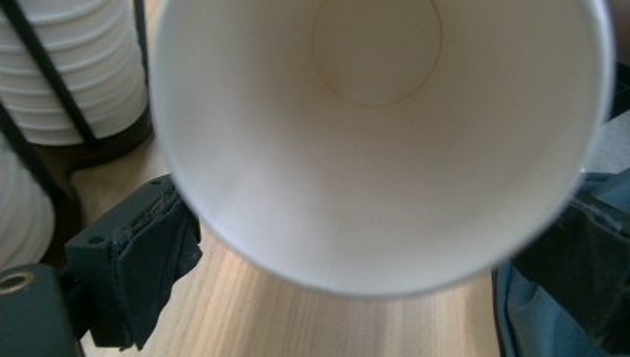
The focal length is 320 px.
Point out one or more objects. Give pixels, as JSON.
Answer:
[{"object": "cup", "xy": [372, 149]}]

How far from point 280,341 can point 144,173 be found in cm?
13.7

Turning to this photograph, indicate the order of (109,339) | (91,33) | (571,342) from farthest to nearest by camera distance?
1. (571,342)
2. (91,33)
3. (109,339)

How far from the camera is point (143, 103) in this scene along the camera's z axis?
0.712 ft

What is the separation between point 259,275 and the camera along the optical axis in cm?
20.2

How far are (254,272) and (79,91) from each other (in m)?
0.140

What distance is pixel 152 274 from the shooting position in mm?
68

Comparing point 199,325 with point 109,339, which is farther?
point 199,325

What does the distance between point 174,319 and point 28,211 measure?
0.288 feet

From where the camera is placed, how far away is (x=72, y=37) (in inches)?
5.68

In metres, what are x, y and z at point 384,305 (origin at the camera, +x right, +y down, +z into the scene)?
(0.048, 0.086, 0.217)

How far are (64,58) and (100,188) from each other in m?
0.082

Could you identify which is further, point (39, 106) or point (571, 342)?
point (571, 342)

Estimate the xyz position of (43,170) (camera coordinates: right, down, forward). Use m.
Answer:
(-0.136, -0.004, 0.161)

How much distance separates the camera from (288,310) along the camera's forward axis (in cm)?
19.7

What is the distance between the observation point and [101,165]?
20.7 cm

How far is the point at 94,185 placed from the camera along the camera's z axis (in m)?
0.199

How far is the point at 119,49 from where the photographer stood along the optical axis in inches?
6.77
